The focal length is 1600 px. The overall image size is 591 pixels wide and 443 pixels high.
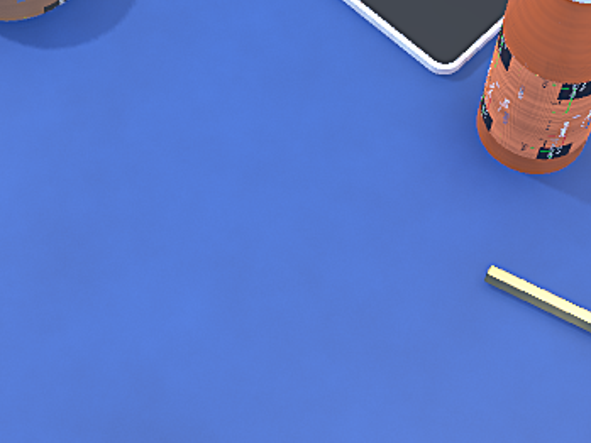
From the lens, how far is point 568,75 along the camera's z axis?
2.223 feet

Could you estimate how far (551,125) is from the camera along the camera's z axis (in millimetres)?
717

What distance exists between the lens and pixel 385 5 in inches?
31.02

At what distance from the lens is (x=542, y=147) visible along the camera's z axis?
735 millimetres

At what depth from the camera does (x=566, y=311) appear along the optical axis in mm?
720

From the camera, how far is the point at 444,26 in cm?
78.4

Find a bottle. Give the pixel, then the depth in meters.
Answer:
[556, 53], 0.668 meters

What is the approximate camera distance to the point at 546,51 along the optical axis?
670mm
